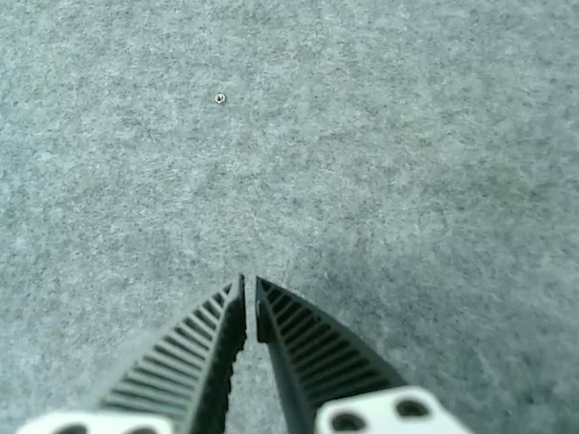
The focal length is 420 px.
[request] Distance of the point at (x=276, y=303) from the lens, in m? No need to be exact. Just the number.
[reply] 0.11
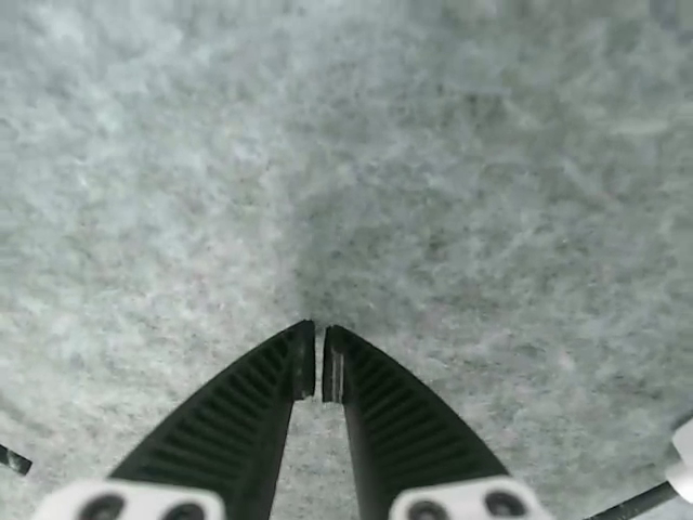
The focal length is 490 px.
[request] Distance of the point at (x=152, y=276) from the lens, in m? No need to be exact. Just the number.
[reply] 0.12
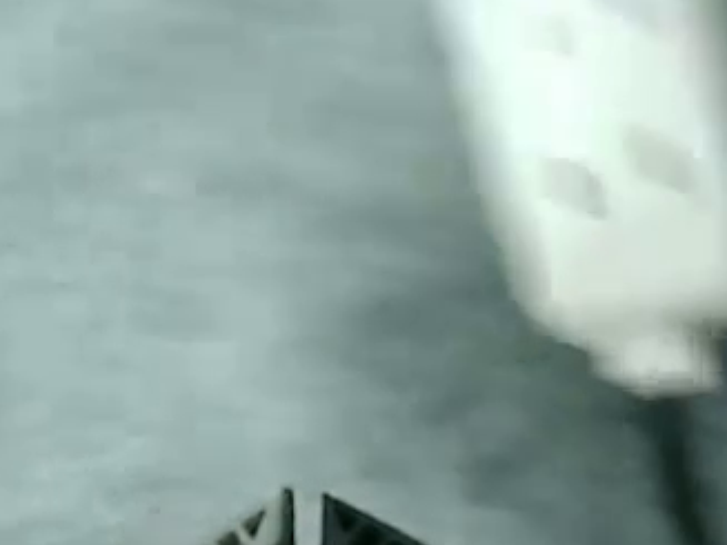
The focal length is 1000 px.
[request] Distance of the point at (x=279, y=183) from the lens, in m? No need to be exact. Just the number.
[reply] 0.16
